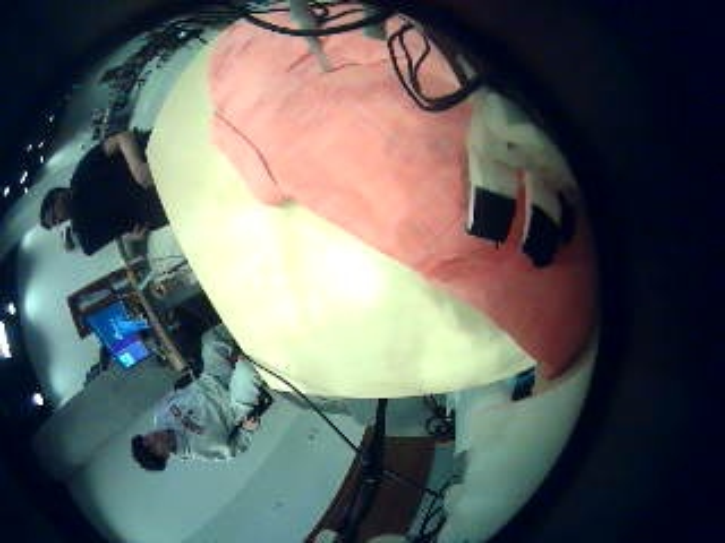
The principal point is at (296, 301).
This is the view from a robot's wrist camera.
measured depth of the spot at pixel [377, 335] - 18 cm
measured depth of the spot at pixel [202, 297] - 179 cm
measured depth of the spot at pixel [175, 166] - 23 cm
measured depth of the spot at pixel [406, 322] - 16 cm
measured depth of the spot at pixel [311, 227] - 16 cm
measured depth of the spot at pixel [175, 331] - 170 cm
